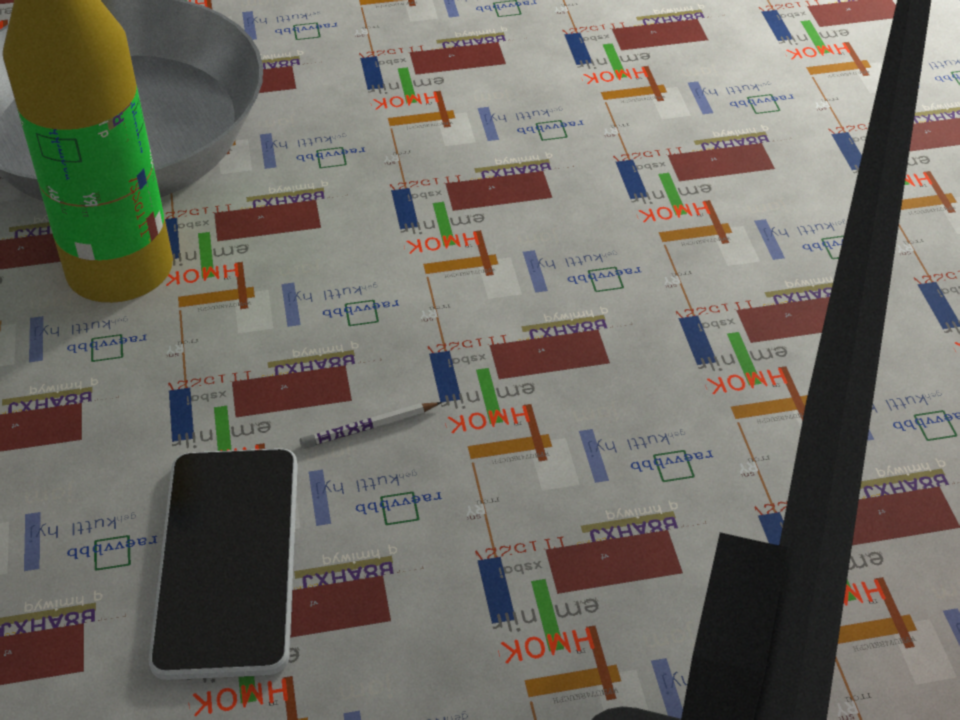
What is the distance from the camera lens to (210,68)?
1.211 meters

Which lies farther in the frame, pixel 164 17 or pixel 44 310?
pixel 164 17

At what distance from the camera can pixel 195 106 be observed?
3.883 feet

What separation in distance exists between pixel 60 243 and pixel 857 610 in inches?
22.43

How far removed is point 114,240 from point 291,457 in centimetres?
20.2

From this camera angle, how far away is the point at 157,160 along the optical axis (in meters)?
1.137

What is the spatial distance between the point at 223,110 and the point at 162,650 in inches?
19.74

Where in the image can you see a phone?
(226, 566)

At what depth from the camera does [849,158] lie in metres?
1.140

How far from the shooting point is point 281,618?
845mm

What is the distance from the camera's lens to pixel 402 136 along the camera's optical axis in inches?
45.75

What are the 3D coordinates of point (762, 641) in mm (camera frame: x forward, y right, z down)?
(515, 98, 97)

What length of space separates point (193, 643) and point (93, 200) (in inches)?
12.15

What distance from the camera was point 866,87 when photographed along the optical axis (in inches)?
47.33

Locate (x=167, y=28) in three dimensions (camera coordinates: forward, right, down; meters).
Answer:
(1.222, -0.256, -0.272)

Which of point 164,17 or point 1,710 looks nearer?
point 1,710

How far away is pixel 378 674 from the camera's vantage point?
82.9 cm

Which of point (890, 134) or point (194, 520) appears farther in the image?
point (194, 520)
